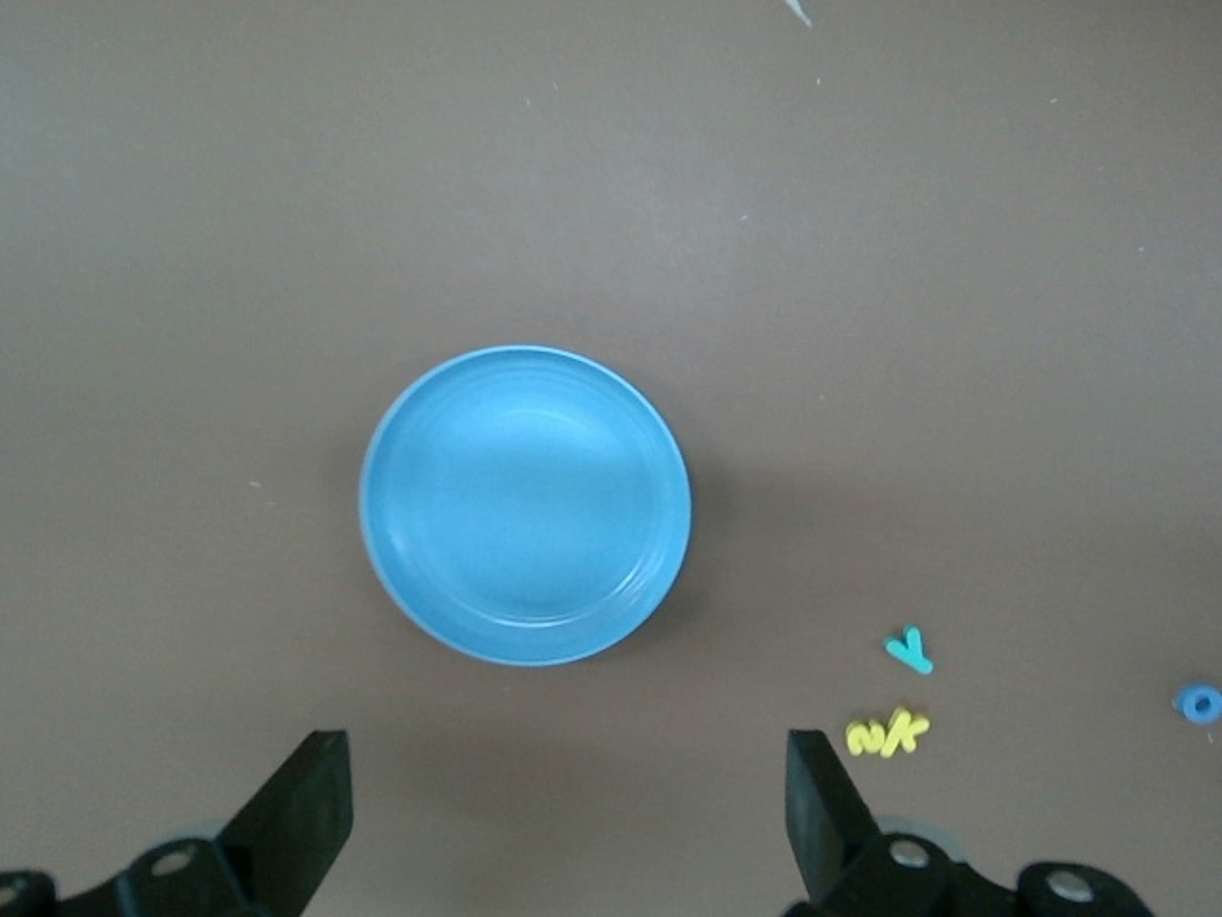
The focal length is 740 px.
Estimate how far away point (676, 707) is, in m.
0.49
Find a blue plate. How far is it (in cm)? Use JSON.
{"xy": [527, 497], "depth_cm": 46.3}
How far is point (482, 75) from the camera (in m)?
0.42
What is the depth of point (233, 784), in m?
0.51
